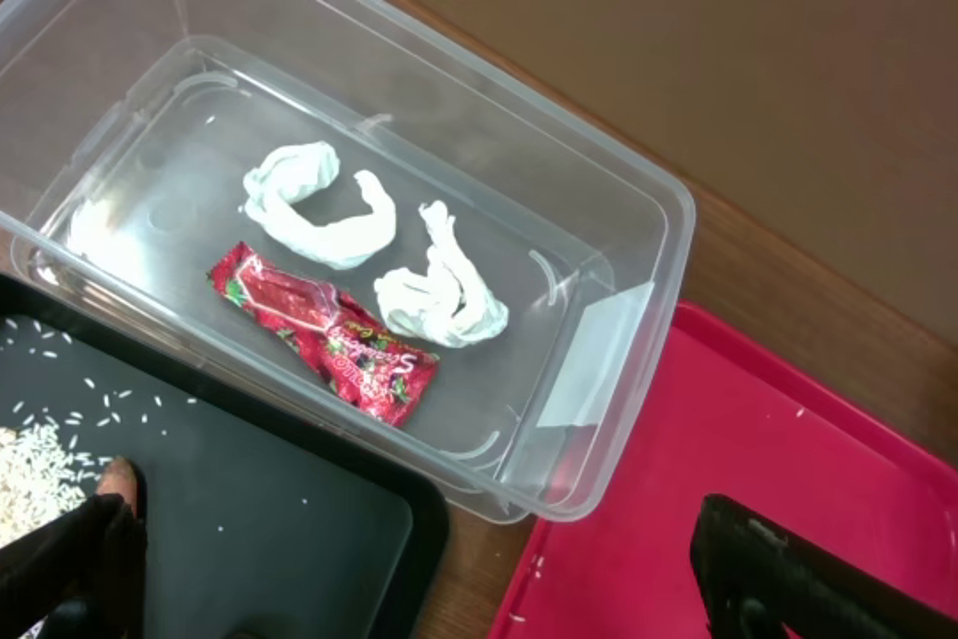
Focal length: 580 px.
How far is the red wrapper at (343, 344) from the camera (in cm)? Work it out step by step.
Physical span ≈ 13.5 cm
Endpoints: (221, 259), (419, 398)
Span in the image = √((419 − 221)² + (398 − 259)²) = 242 px
Distance = focal length × physical span / span in the image = 580 × 13.5 / 242 = 32.4 cm
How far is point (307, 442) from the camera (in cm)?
31.1
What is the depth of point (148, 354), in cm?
29.3
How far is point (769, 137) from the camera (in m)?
0.38
